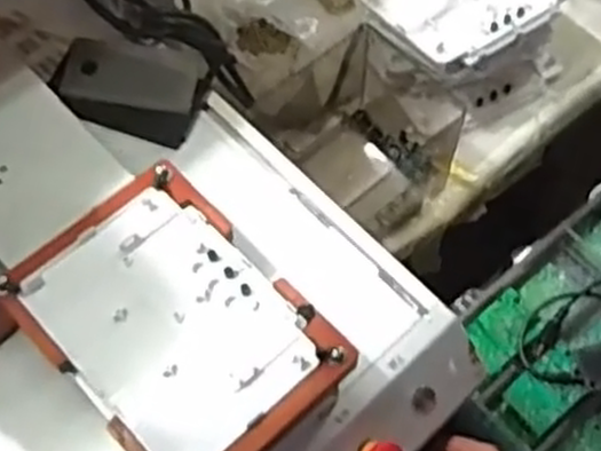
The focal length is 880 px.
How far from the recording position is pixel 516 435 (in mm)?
976

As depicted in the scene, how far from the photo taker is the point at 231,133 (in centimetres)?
77.6

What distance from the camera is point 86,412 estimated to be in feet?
2.160

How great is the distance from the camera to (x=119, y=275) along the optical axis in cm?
64.3

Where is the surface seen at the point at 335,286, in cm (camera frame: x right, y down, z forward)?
(2.8, 4.9, 70.2)

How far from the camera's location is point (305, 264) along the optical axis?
71.2 centimetres

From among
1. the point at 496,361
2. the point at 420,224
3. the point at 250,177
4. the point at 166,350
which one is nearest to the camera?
the point at 166,350

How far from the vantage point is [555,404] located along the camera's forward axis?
0.971m

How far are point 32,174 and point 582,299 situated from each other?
0.637 m

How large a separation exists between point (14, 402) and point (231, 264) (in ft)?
0.626

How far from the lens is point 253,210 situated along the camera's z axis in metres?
0.733

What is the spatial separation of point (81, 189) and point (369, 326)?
0.252 m

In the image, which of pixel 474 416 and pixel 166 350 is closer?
pixel 166 350

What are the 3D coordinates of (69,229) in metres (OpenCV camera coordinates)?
(-0.170, 0.003, 0.658)

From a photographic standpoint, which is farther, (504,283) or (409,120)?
(504,283)

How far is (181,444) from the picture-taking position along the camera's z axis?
1.922 feet

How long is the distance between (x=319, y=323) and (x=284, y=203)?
14.9 cm

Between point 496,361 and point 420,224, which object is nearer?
point 420,224

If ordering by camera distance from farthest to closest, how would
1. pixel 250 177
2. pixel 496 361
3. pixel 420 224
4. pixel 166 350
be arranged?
pixel 496 361 > pixel 420 224 > pixel 250 177 > pixel 166 350

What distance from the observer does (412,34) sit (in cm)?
86.2

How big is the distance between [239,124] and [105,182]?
0.460 ft

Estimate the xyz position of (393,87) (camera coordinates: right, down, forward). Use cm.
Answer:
(9.8, -14.6, 92.6)

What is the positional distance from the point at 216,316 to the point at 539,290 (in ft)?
1.812
